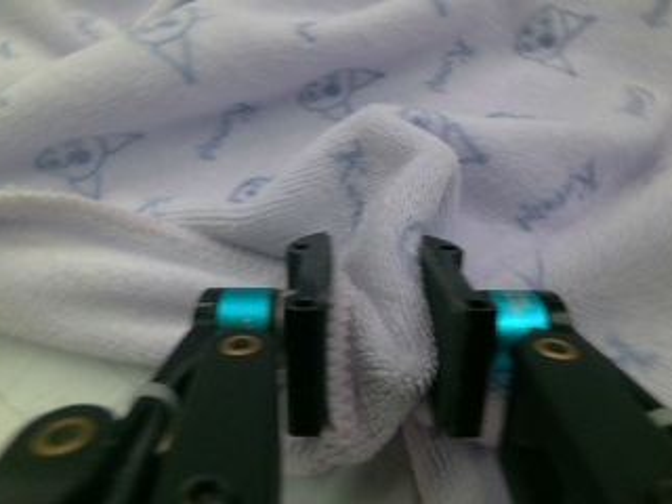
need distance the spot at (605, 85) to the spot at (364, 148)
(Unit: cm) around 9.0 cm
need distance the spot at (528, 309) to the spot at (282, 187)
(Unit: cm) around 5.7 cm
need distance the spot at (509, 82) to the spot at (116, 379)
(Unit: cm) around 13.8 cm
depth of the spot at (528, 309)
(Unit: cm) around 7.4 cm
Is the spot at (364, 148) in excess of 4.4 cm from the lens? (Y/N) Y
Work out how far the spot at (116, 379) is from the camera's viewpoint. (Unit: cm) around 9.0 cm
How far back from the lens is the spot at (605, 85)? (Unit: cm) around 14.2 cm
